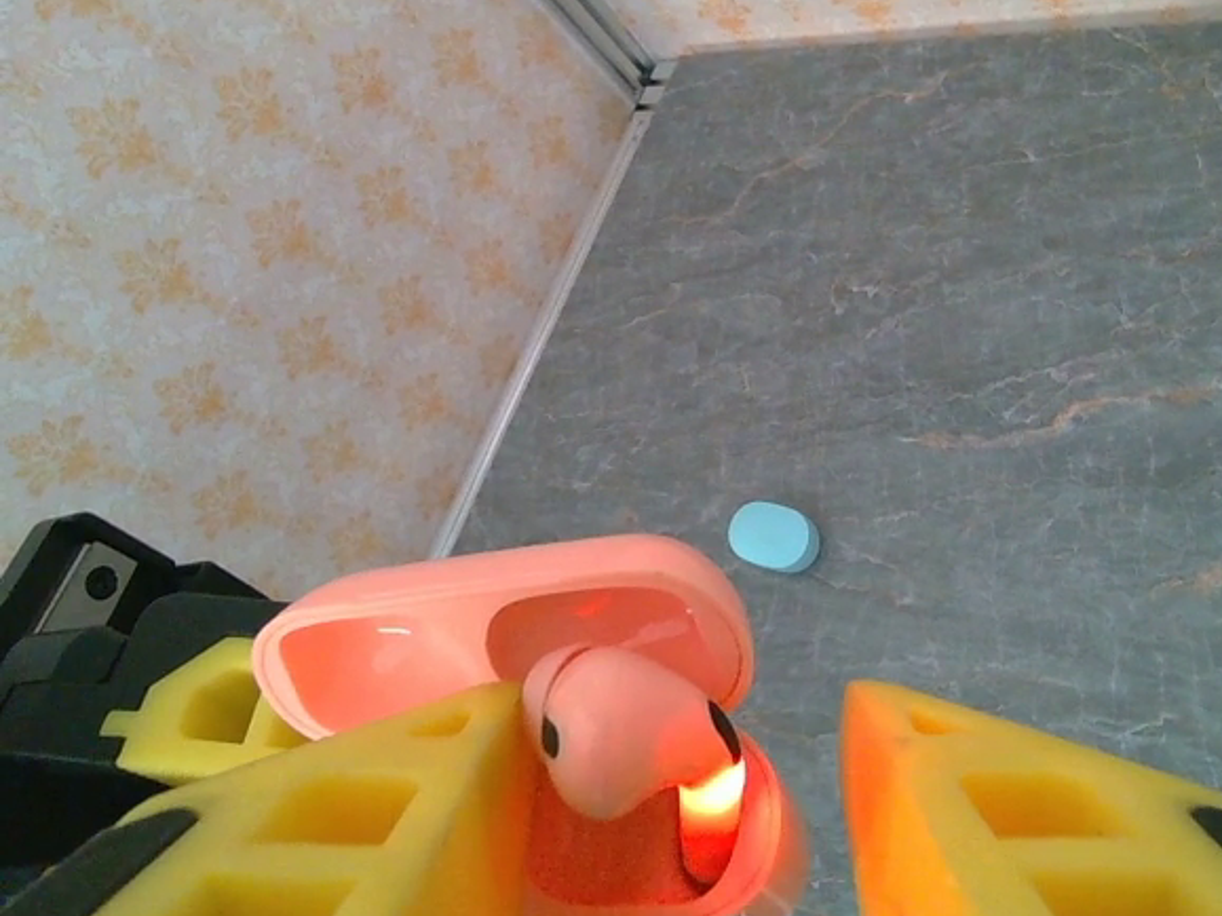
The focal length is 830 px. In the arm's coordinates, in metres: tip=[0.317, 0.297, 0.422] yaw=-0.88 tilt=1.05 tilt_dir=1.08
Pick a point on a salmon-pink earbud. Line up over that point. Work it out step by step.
Salmon-pink earbud: pixel (621, 727)
Where the gripper would land: (687, 719)
Offset right in the image ≈ 0.001 m
Offset up in the image ≈ -0.002 m
Image right, in the arm's axes = (cos(yaw), sin(yaw)) = (cos(-0.88), sin(-0.88)) = (0.637, -0.771)
Image up, in the arm's axes = (-sin(yaw), cos(yaw)) = (0.771, 0.637)
Move = offset right × image right + offset up × image up = 0.001 × (0.637, -0.771) + (-0.002) × (0.771, 0.637) = (-0.001, -0.002) m
Target = tip + move = (0.317, 0.297) + (-0.001, -0.002) = (0.316, 0.295) m
Length of the move = √((-0.001)² + (-0.002)²) = 0.002 m
Lined up before the move (within 0.02 m)? 0.002 < 0.02, so yes
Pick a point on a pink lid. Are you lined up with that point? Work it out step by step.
Pink lid: pixel (372, 646)
Where the gripper would land: (687, 719)
Offset right in the image ≈ -0.031 m
Offset up in the image ≈ 0.008 m
Image right, in the arm's axes = (cos(yaw), sin(yaw)) = (cos(-0.88), sin(-0.88)) = (0.637, -0.771)
Image up, in the arm's axes = (-sin(yaw), cos(yaw)) = (0.771, 0.637)
Move = offset right × image right + offset up × image up = -0.031 × (0.637, -0.771) + 0.008 × (0.771, 0.637) = (-0.014, 0.029) m
Target = tip + move = (0.317, 0.297) + (-0.014, 0.029) = (0.303, 0.326) m
Length of the move = √((-0.014)² + 0.029²) = 0.032 m
Lined up (within 0.02 m)? 0.032 ≥ 0.02, so no
